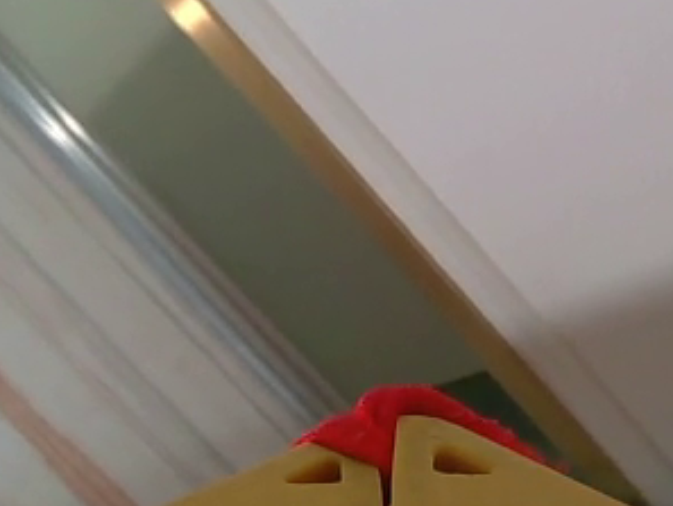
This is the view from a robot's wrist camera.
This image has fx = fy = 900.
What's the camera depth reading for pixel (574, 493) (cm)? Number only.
8
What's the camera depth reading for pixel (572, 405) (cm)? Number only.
103
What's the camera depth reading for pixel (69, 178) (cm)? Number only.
102
